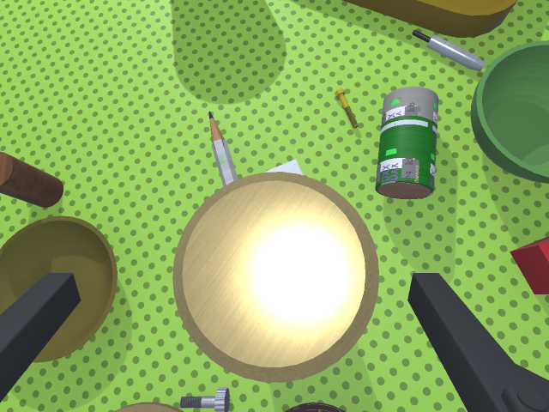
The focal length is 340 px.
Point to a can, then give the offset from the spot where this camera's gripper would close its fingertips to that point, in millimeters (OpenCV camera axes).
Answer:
(275, 276), offset (10, -8, -24)

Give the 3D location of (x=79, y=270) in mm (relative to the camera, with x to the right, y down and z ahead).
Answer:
(-127, 42, 223)

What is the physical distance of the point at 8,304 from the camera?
21.7 centimetres

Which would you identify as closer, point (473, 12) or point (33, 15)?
point (473, 12)

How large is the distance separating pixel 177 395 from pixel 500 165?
23.1cm

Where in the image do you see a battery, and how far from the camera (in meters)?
(407, 143), 0.196 meters

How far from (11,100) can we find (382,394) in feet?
1.097

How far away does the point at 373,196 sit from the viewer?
223 millimetres

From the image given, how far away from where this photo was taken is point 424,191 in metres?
0.200

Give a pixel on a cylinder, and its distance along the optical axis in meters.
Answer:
(28,182), 0.214 meters

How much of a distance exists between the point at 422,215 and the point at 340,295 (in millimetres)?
158

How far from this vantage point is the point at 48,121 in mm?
260

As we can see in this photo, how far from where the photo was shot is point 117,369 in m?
0.209

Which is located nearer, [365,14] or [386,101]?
[386,101]

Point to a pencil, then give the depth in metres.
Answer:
(222, 154), 0.229 metres

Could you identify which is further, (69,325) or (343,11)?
(343,11)

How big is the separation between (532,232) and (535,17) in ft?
0.520

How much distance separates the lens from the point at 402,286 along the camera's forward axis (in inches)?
8.16

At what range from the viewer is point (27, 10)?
0.953ft

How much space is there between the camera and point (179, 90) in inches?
10.11

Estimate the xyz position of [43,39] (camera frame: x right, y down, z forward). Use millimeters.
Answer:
(-190, -137, 281)

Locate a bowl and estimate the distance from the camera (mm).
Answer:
(62,255), 227 mm

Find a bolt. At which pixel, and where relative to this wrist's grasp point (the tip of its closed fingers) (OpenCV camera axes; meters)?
[208, 401], offset (-0.027, 0.083, 0.084)
